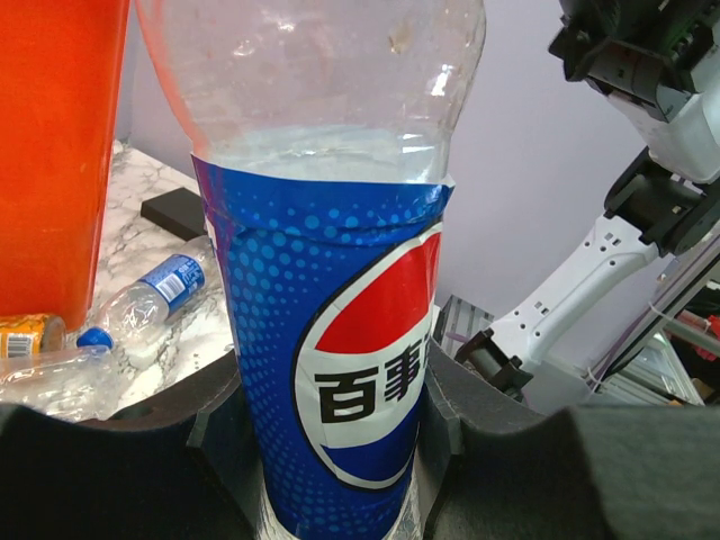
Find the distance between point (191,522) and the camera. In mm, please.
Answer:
Roughly 71 millimeters
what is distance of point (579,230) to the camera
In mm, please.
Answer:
Roughly 735 millimeters
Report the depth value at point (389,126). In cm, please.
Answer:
Roughly 6.3 centimeters
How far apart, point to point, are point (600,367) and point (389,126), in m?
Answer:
Roughly 0.881 meters
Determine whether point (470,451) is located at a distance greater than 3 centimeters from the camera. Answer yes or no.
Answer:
Yes
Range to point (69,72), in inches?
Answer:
Roughly 12.9 inches
